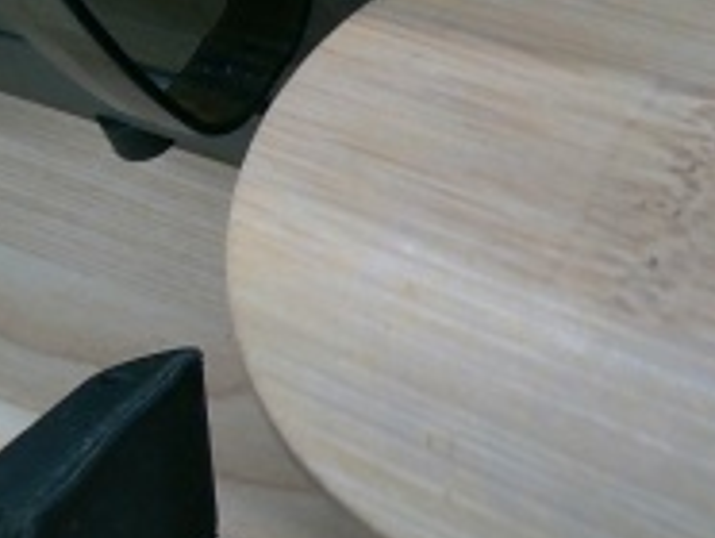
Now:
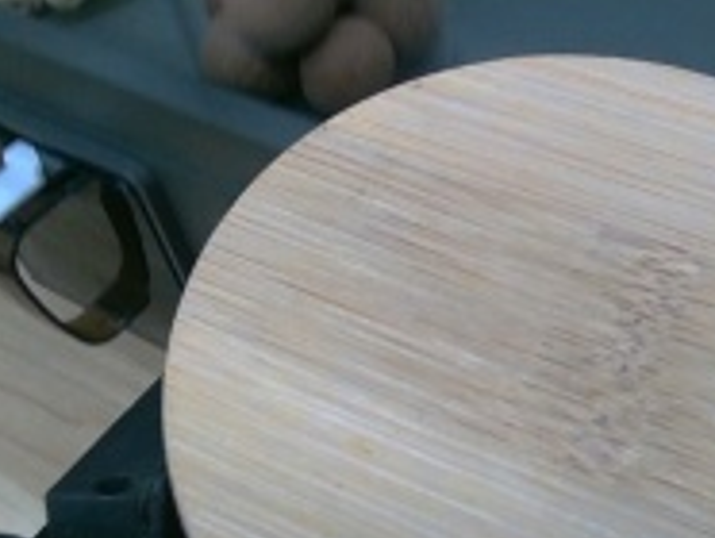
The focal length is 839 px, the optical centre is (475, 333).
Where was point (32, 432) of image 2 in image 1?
out of view
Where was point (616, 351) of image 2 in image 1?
moved
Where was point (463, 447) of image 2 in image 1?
moved
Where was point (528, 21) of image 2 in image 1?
out of view
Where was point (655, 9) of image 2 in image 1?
out of view
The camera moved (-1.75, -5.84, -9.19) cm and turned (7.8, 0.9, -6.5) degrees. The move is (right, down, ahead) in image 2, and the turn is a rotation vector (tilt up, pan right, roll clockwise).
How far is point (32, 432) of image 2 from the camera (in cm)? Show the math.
In image 1: out of view, so can't triangulate
Depth ≈ 29.1 cm
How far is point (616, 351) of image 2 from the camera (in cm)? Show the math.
In image 1: it moved, so can't triangulate
Depth ≈ 6.8 cm
